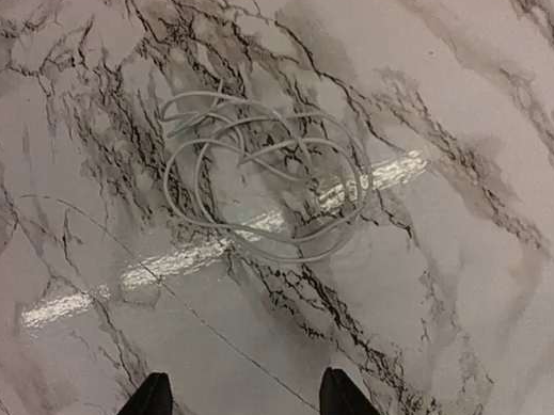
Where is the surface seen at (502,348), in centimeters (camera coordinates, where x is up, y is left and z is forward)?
(-7.2, -11.9, 15.8)

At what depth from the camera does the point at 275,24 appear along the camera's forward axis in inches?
6.69

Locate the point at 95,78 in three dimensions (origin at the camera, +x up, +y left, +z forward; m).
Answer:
(0.071, 0.098, 0.175)

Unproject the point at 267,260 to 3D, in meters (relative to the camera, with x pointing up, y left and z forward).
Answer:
(-0.024, 0.004, 0.167)

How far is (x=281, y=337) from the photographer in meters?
0.166

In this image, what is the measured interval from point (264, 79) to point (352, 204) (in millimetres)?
72

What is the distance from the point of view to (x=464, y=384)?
15.9cm

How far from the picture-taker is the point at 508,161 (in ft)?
0.528

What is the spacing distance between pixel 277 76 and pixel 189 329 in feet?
0.423

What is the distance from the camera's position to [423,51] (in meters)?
0.165

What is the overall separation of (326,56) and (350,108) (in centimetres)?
2.9

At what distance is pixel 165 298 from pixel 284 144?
0.093m

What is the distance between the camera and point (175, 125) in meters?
0.172

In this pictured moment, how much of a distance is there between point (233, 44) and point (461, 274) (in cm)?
15.9

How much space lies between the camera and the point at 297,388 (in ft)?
0.539

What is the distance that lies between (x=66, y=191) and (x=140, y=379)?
0.108 m

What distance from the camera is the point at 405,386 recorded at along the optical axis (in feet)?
0.529

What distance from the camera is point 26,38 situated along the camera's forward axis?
18.0cm
